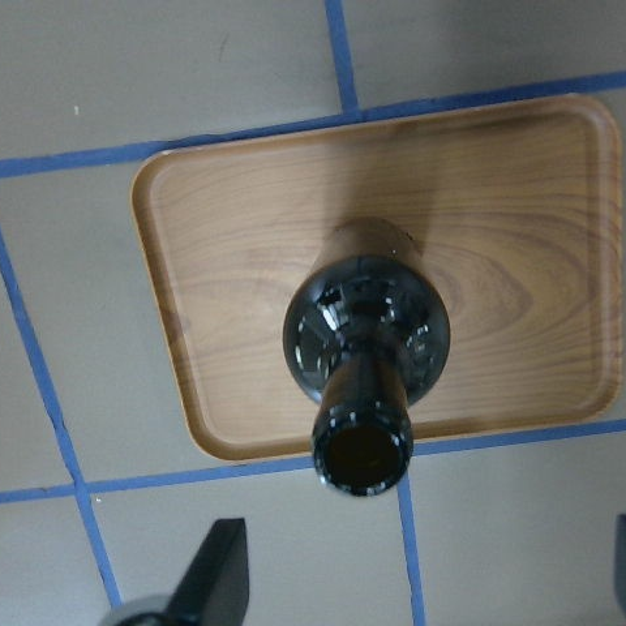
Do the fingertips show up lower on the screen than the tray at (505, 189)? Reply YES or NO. YES.
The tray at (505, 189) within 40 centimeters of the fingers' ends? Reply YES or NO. YES.
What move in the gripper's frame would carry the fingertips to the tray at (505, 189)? Right 7.2 centimeters / up 11.5 centimeters / forward 26.0 centimeters.
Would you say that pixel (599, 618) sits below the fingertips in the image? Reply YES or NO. YES.
